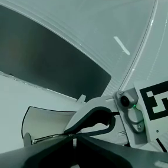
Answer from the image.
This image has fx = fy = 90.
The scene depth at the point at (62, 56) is 16.4 inches.
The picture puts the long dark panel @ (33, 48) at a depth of 13.2 inches.
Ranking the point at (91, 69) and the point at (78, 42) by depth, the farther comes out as the point at (91, 69).
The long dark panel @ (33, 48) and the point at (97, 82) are 16.6 inches apart.
